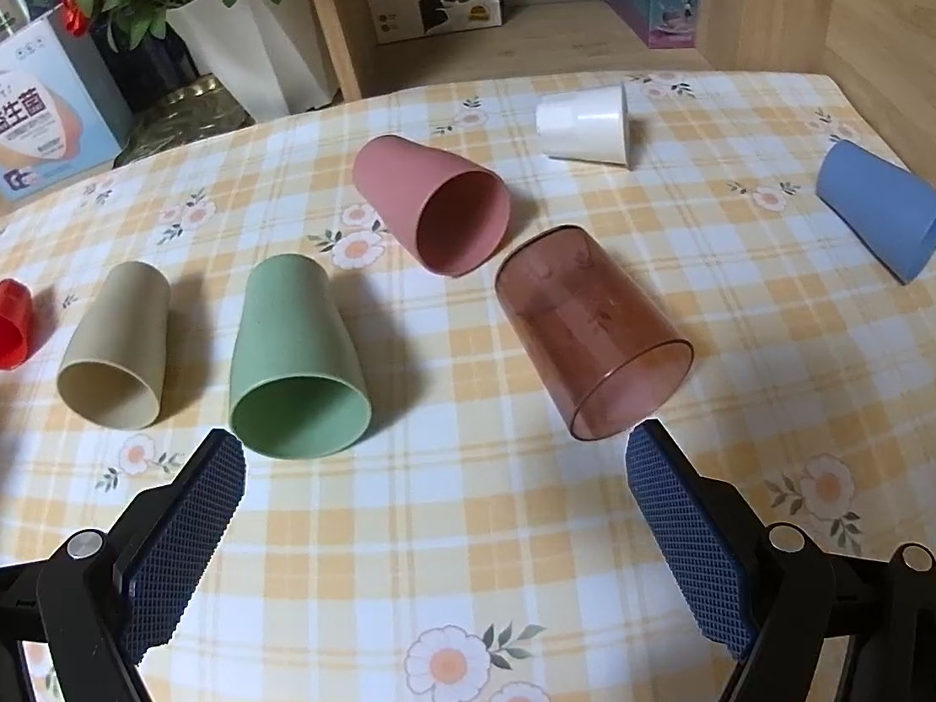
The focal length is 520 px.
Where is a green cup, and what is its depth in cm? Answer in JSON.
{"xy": [297, 361], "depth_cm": 23.2}
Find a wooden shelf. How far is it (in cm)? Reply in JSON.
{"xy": [524, 40], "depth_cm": 60.1}
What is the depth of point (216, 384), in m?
0.316
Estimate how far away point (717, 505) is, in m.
0.077
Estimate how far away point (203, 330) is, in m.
0.347
